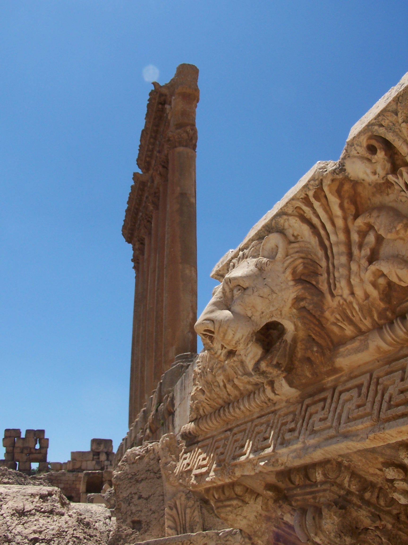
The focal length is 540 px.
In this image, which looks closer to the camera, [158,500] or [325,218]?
[325,218]

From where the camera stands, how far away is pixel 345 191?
279cm

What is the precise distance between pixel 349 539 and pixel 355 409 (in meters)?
0.88

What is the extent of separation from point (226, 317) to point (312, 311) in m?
0.52

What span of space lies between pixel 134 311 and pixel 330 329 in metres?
14.8

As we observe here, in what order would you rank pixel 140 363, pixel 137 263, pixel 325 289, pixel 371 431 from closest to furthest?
pixel 371 431 < pixel 325 289 < pixel 140 363 < pixel 137 263

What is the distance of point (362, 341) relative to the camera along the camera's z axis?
8.88 ft

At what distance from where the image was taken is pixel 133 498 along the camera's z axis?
5184mm

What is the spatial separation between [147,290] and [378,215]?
42.1ft

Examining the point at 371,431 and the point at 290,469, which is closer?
the point at 371,431

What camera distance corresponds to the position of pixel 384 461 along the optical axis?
2742 millimetres

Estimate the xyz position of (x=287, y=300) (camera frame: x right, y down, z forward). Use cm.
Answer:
(48, 16, 309)

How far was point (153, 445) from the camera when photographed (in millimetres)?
5352

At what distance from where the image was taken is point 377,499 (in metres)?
2.94

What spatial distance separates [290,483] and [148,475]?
2319mm

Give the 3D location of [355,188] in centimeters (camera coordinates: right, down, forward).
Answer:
(78, -43, 276)

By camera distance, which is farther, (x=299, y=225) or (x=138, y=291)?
(x=138, y=291)

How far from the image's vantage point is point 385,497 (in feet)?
9.57

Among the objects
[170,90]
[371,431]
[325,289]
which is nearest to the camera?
[371,431]

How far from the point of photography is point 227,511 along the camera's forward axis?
13.6 ft

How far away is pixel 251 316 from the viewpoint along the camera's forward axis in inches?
126

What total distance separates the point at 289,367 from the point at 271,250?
0.71 meters

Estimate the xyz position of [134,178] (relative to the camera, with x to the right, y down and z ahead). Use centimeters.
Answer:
(-210, -284, 1633)
